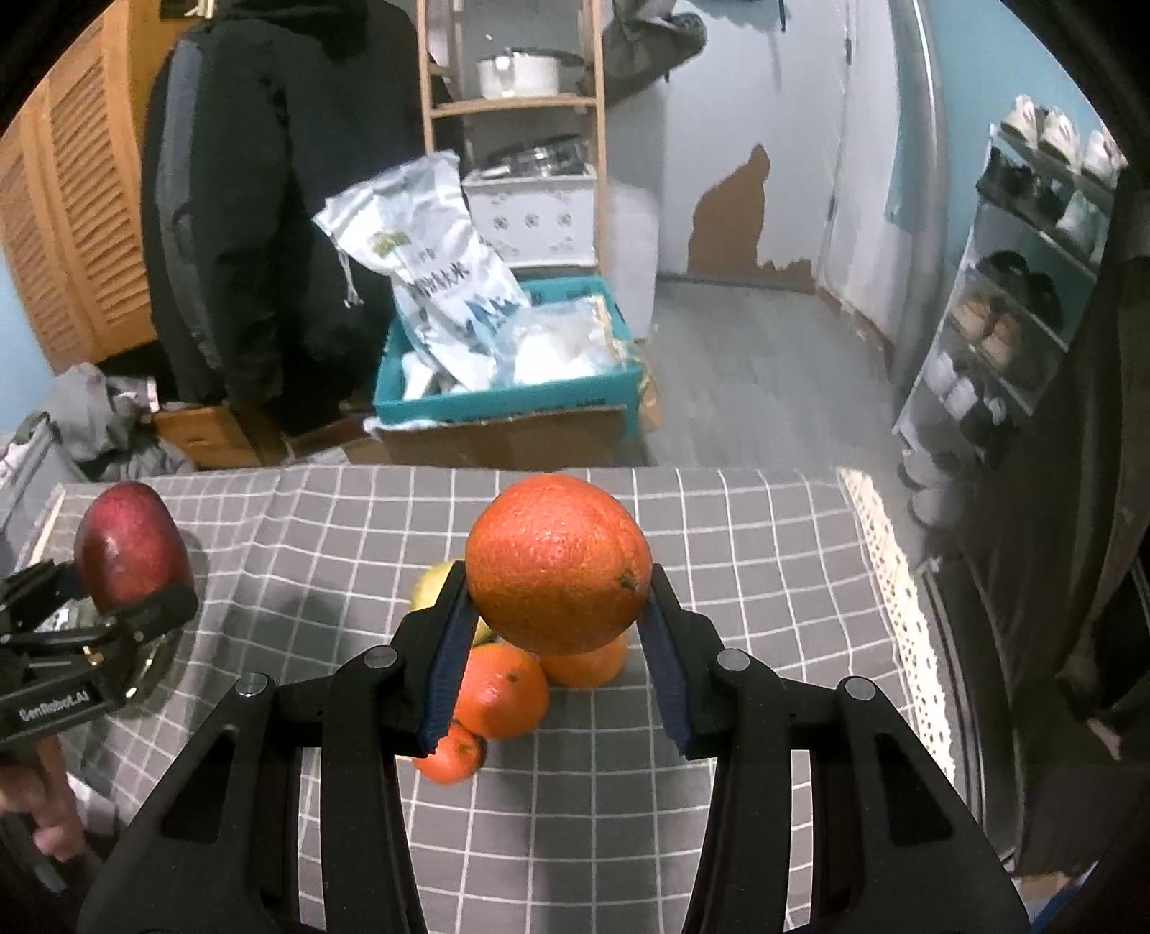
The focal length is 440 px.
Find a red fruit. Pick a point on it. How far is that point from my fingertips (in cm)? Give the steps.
Where the fingertips would meet: pixel (560, 587), depth: about 12.9 cm
Red fruit: pixel (557, 556), depth: about 9.1 cm
Forward = object depth - fingertip depth = 9.1 - 12.9 = -3.8 cm
Right of the fingertips: about -0.1 cm
Down from the fingertips: about -1.8 cm
Straight-line distance = sqrt(forward^2 + right^2 + down^2) = sqrt((-3.8)^2 + (-0.1)^2 + (-1.8)^2) = 4.2 cm
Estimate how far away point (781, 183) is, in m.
1.23
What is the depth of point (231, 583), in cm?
32.1
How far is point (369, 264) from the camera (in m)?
0.48
